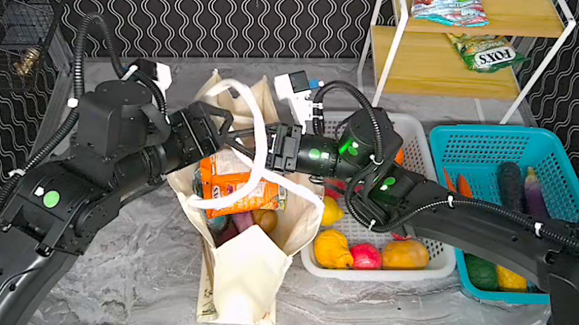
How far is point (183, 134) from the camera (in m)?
0.560
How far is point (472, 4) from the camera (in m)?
0.817
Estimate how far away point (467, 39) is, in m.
1.007
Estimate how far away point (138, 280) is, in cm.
87.0
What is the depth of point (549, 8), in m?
0.855
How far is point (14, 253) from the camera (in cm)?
41.4
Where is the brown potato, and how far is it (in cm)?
(267, 218), 85.7 cm
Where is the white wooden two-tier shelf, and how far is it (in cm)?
(464, 62), 99.2 cm
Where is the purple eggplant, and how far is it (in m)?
(532, 186), 0.957 m
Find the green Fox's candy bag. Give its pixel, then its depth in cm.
(485, 53), 97.8 cm
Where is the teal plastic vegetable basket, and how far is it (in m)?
(467, 159), 1.011 m
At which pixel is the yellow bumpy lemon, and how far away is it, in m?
(332, 250), 0.845 m
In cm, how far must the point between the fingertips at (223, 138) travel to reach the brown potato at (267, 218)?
26.1
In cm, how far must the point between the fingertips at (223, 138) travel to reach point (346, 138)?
17.9
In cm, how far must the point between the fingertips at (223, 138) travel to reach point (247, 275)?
25.0
